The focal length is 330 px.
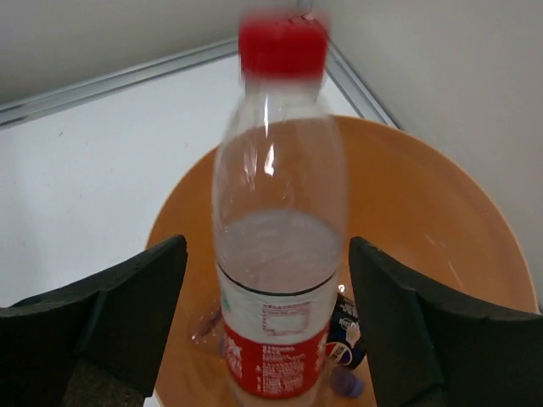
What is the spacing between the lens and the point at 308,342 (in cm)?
17.1

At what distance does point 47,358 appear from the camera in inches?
2.41

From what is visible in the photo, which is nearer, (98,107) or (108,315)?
(108,315)

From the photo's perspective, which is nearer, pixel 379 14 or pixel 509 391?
pixel 509 391

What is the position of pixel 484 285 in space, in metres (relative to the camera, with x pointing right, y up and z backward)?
(0.138, -0.056, -0.221)

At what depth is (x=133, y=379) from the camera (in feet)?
0.315

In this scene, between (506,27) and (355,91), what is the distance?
265 millimetres

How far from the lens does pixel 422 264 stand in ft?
0.929

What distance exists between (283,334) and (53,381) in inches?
4.34

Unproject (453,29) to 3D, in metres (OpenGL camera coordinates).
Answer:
(0.208, 0.205, -0.392)

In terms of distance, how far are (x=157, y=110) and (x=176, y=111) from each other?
33 millimetres

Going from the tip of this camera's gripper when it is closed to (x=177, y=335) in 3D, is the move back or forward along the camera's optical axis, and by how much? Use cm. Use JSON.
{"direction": "forward", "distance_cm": 7.5}

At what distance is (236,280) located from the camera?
150 millimetres

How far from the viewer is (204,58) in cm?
62.0

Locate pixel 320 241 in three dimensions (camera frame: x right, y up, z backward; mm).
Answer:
(19, -18, -152)

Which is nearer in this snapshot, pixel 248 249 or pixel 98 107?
pixel 248 249

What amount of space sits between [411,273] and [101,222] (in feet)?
1.523

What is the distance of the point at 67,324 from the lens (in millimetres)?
67

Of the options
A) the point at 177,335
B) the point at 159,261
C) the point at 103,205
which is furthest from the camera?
the point at 103,205

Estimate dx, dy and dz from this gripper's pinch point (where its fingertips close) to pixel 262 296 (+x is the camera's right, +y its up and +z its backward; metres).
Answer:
(-0.002, -0.024, 0.000)

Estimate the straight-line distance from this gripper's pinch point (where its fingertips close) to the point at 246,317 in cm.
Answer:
3.8

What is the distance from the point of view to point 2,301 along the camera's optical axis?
413mm

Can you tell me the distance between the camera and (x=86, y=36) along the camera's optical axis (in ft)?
1.814

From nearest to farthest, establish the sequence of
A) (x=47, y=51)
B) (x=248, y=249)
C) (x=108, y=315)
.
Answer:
(x=108, y=315) < (x=248, y=249) < (x=47, y=51)

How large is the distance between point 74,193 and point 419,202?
0.465 metres

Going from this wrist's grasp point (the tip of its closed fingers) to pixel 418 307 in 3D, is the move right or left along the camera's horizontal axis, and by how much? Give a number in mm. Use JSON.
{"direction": "right", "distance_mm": 37}

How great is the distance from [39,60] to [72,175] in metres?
0.226
